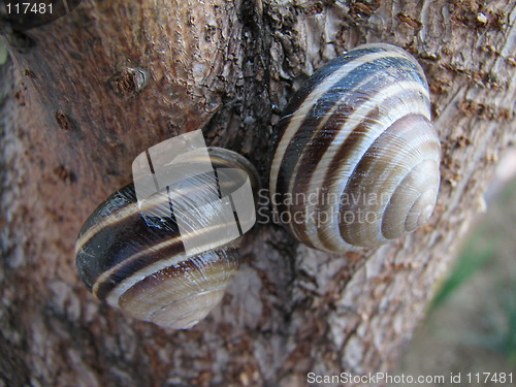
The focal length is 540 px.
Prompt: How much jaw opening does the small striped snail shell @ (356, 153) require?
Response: around 2.4cm

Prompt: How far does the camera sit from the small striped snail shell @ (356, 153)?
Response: around 5.9cm

